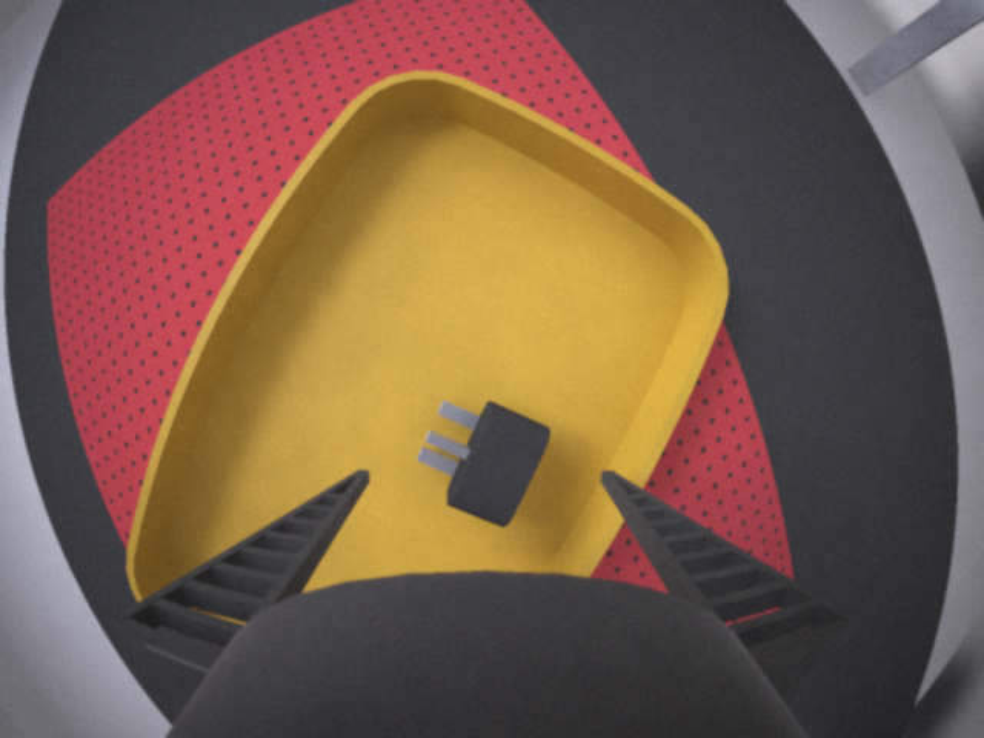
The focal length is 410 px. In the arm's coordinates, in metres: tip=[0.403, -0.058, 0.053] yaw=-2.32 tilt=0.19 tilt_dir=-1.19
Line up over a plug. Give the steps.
Plug: pixel (489, 460)
Going straight down, the gripper lands at: (483, 472)
Offset right in the image ~ 0.002 m
Offset up in the image ~ 0.005 m
Image right, in the arm's axes = (cos(yaw), sin(yaw)) = (cos(-2.32), sin(-2.32)) = (-0.681, -0.732)
Image up, in the arm's axes = (-sin(yaw), cos(yaw)) = (0.732, -0.681)
Move = offset right * image right + offset up * image up = 0.002 * (-0.681, -0.732) + 0.005 * (0.732, -0.681) = (0.002, -0.005) m
Goal = tip + move = (0.403, -0.058) + (0.002, -0.005) = (0.405, -0.063) m
Distance to move = sqrt(0.002**2 + (-0.005)**2) = 0.005 m
Lined up before the move (within 0.02 m)? 0.005 < 0.02, so yes
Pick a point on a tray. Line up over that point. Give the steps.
Tray: pixel (425, 312)
Going straight down, the gripper lands at: (483, 472)
Offset right in the image ~ -0.025 m
Offset up in the image ~ 0.065 m
Image right, in the arm's axes = (cos(yaw), sin(yaw)) = (cos(-2.32), sin(-2.32)) = (-0.681, -0.732)
Image up, in the arm's axes = (-sin(yaw), cos(yaw)) = (0.732, -0.681)
Move = offset right * image right + offset up * image up = -0.025 * (-0.681, -0.732) + 0.065 * (0.732, -0.681) = (0.065, -0.026) m
Goal = tip + move = (0.403, -0.058) + (0.065, -0.026) = (0.468, -0.084) m
Distance to move = sqrt(0.065**2 + (-0.026)**2) = 0.070 m
Lined up before the move (within 0.02 m)? 0.070 >= 0.02, so no
